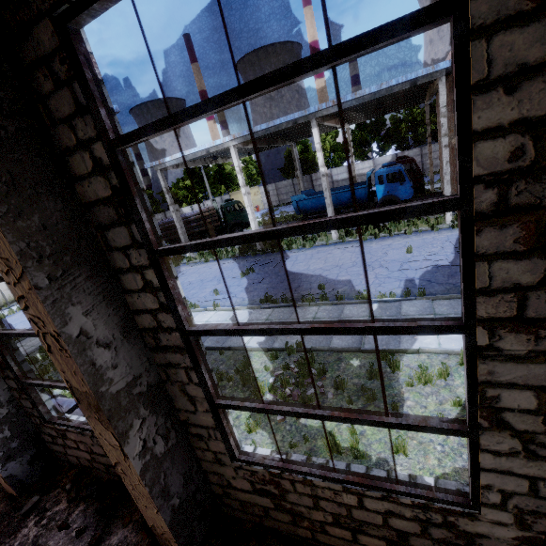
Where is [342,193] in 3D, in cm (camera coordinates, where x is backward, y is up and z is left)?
(-2222, 585, -512)

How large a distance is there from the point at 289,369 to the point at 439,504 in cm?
572

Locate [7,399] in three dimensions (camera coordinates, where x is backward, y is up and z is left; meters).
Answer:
(-5.95, -2.52, 5.27)

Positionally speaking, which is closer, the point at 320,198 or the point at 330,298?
the point at 330,298

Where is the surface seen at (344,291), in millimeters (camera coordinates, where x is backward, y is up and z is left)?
(-12660, -806, -3023)

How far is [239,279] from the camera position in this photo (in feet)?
58.7

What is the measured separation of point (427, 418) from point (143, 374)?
3.18 metres

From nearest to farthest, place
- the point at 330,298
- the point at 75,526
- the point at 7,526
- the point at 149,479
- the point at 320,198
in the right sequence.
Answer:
the point at 149,479, the point at 75,526, the point at 7,526, the point at 330,298, the point at 320,198

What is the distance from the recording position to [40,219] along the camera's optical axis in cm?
286

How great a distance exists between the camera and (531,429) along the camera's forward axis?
2336mm

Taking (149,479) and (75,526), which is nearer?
(149,479)

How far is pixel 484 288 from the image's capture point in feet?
6.83

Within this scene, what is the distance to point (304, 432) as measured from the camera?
643 cm

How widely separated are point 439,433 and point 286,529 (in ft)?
9.92

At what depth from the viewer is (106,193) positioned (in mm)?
3054

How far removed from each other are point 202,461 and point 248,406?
64.1 inches

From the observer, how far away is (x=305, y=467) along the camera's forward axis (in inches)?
145

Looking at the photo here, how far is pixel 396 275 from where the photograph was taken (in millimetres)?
12872

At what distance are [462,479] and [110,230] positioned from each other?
6.35 meters

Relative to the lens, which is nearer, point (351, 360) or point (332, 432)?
point (332, 432)

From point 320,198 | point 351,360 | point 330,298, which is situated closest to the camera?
point 351,360

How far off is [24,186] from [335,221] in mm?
2787

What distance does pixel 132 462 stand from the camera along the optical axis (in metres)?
3.42
